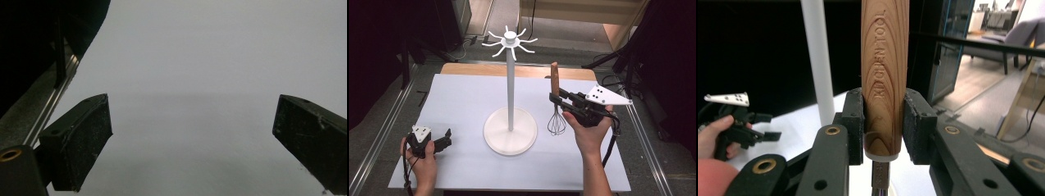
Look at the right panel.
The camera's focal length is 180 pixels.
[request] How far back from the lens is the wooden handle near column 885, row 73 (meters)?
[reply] 0.085 meters.
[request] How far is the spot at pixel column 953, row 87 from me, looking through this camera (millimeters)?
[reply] 2093 millimeters.
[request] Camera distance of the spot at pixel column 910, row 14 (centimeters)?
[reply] 131.5 centimeters.
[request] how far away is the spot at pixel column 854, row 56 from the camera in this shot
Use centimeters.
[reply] 135.2 centimeters.
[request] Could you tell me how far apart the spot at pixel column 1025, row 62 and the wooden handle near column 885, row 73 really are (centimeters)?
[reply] 366.7 centimeters.
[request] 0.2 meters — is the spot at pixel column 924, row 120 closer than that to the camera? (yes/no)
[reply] Yes.
